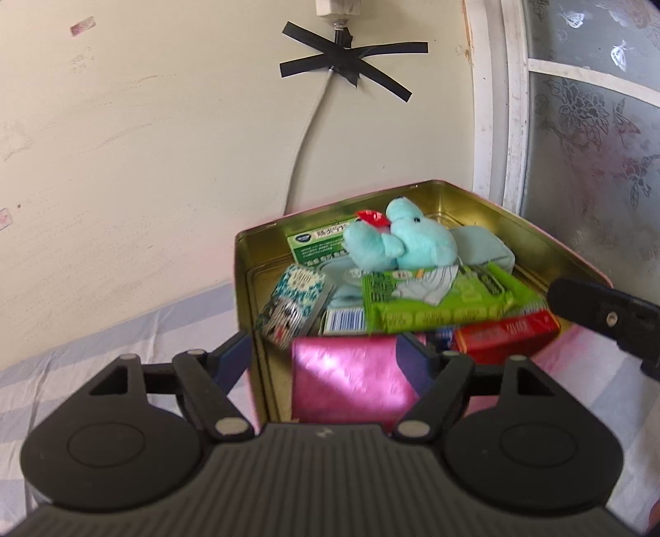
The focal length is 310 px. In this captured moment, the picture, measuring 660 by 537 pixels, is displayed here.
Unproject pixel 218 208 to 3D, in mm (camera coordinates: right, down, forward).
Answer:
(-131, -73, 369)

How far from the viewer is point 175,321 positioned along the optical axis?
355 mm

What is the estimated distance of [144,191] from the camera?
317mm

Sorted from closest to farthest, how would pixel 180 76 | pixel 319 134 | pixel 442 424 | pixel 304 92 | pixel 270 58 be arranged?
pixel 442 424 < pixel 180 76 < pixel 270 58 < pixel 304 92 < pixel 319 134

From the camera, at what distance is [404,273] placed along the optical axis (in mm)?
254

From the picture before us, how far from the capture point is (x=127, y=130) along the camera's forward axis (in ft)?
0.898

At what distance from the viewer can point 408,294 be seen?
220mm

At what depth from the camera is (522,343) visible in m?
0.181

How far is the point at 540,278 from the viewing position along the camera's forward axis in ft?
0.908

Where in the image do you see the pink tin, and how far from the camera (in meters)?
(350,378), 0.197 meters

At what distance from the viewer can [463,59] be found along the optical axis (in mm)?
392

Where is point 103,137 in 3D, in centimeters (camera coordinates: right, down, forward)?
(-24.9, -14.7, 26.4)

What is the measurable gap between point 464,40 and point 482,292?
0.447 m

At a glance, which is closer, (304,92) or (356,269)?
(356,269)

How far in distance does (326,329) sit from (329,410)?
0.075 metres

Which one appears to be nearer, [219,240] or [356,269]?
[356,269]

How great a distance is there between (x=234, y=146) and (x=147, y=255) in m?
0.177

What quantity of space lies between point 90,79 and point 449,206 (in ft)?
1.639
